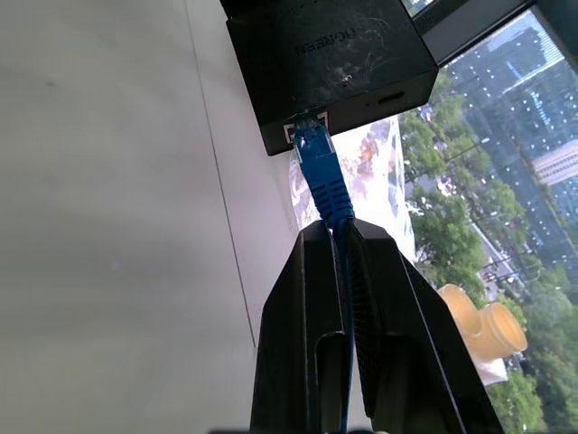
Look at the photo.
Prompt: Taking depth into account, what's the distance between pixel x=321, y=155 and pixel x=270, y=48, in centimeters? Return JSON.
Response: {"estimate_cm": 3}

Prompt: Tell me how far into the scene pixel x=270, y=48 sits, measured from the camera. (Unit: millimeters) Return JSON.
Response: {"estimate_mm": 99}

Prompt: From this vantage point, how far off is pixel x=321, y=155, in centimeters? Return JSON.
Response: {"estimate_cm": 9}

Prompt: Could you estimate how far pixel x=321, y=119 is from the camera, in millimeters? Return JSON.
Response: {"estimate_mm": 98}

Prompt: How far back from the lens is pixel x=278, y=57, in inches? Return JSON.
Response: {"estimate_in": 4}

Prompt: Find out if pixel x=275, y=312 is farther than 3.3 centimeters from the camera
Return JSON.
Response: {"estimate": true}

